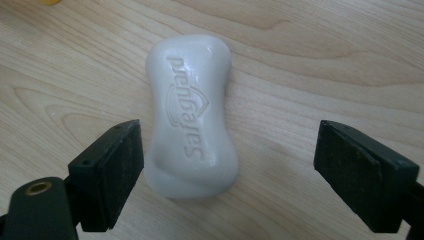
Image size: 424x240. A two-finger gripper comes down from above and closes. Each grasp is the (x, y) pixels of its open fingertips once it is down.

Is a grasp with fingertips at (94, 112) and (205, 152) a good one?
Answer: No

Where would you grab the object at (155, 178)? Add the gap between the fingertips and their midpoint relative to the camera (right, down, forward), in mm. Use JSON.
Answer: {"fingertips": [[143, 121], [244, 114]], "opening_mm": 62, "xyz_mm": [-11, -1, 133]}

